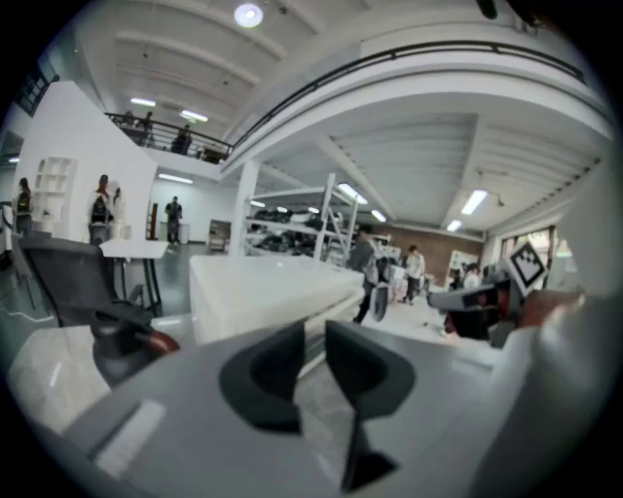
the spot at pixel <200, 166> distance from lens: 3.29 metres
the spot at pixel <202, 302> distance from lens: 0.18 metres
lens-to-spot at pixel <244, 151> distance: 2.63 metres
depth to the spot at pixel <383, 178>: 2.79 metres
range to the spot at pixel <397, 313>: 2.66 metres
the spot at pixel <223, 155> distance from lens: 3.81 metres
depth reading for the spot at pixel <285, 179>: 3.63 metres
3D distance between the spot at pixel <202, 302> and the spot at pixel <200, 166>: 5.07 metres
